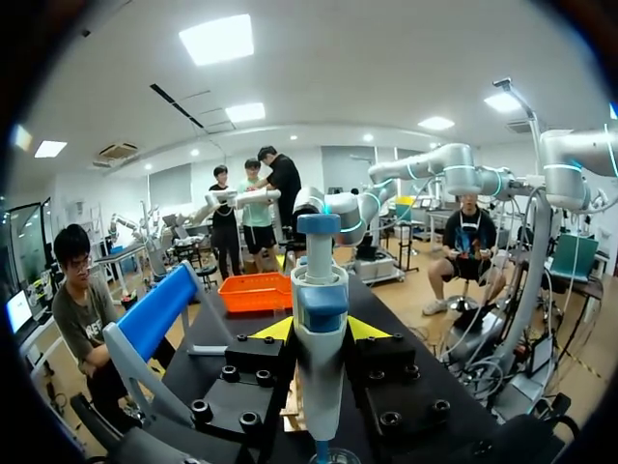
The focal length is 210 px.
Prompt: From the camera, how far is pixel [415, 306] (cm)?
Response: about 187.7 cm

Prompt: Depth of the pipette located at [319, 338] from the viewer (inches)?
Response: about 3.3 in

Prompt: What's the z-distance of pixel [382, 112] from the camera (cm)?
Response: about 313.7 cm

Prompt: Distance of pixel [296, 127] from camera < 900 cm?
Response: yes

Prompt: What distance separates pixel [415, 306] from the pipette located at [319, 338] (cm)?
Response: about 215.4 cm

